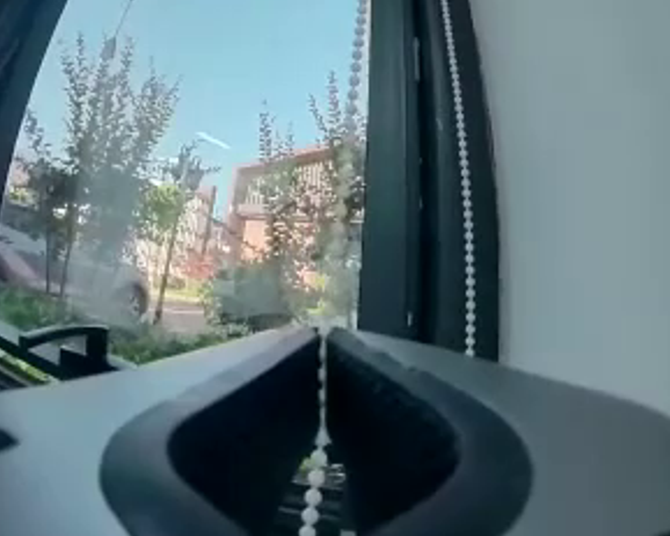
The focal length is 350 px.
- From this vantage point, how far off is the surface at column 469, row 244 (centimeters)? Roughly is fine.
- 20 cm or so.
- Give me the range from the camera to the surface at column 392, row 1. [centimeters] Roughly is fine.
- 25 cm.
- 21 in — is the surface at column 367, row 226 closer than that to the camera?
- Yep
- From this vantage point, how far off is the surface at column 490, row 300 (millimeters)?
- Maybe 192 mm.
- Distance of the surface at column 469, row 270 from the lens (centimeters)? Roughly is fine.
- Its depth is about 19 cm.
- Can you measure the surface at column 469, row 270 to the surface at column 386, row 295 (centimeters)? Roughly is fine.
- 6 cm or so.
